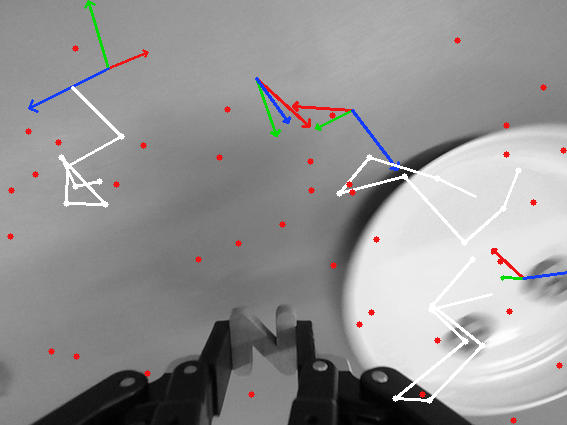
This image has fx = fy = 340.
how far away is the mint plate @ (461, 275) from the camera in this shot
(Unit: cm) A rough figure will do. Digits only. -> 23
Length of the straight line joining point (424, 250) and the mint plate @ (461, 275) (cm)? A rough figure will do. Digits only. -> 3
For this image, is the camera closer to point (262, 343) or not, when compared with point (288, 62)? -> Yes.
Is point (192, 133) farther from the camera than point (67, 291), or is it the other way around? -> point (67, 291)
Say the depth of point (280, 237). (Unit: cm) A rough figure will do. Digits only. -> 23
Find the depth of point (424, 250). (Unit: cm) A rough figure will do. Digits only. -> 23
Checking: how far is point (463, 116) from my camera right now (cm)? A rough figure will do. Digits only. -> 20
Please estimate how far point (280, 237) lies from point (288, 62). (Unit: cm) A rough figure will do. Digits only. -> 11
